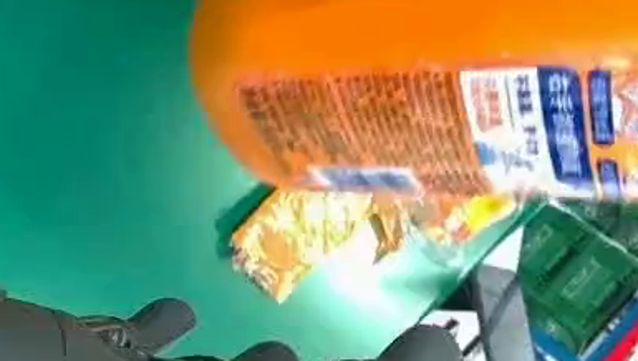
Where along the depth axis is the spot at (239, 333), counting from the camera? About 56 centimetres
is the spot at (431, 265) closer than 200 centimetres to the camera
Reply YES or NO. YES
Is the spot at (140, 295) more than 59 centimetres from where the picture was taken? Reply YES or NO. NO
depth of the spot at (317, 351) About 69 centimetres
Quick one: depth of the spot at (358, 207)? About 56 centimetres
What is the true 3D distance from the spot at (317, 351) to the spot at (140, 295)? About 28 centimetres
